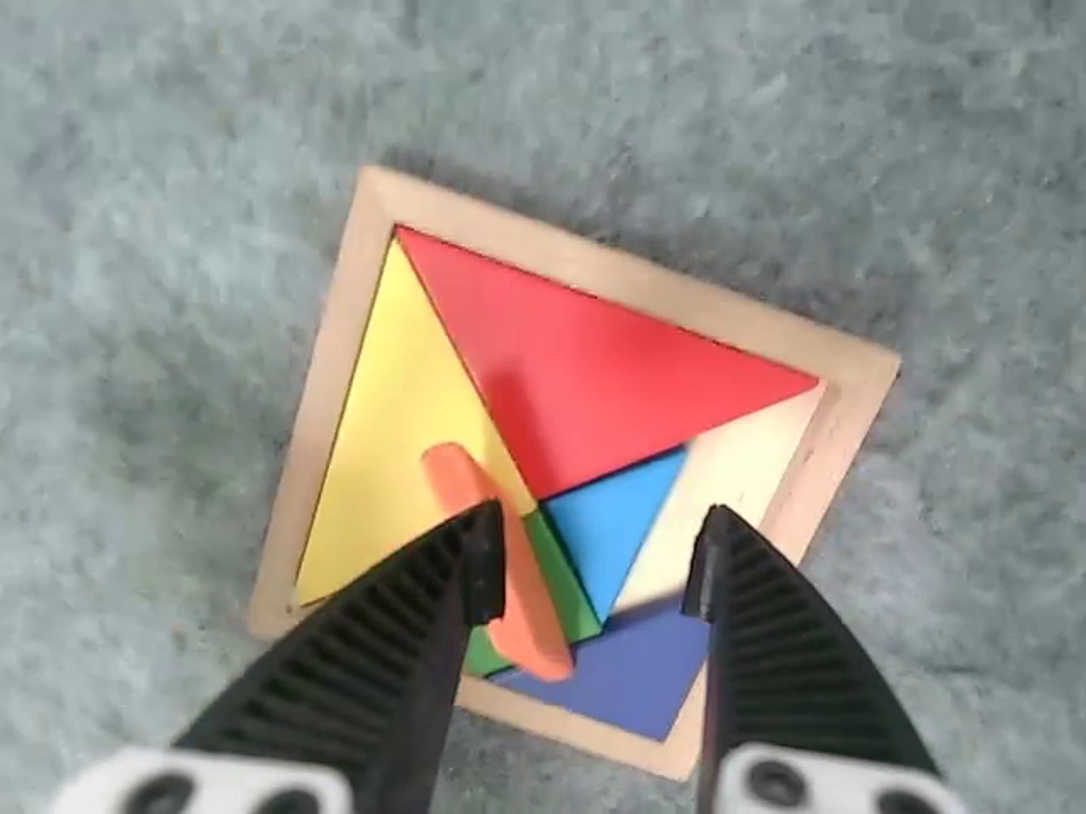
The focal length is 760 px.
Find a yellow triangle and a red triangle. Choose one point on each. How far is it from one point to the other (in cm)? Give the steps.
Yellow triangle: at (399, 426), depth ≈ 17.4 cm
Red triangle: at (577, 367), depth ≈ 16.6 cm
Offset in the image plane ≈ 4.3 cm
Depth offset = 17.4 - 16.6 = 0.8 cm
Total distance = √(offset in the image plane² + depth offset²) = √(4.3² + 0.8²) = 4.4 cm
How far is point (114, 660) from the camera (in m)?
0.213
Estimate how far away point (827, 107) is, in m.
0.157
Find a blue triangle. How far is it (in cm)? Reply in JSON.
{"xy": [611, 516], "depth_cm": 17.7}
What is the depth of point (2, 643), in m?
0.215
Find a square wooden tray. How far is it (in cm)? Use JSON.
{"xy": [647, 294], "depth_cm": 16.2}
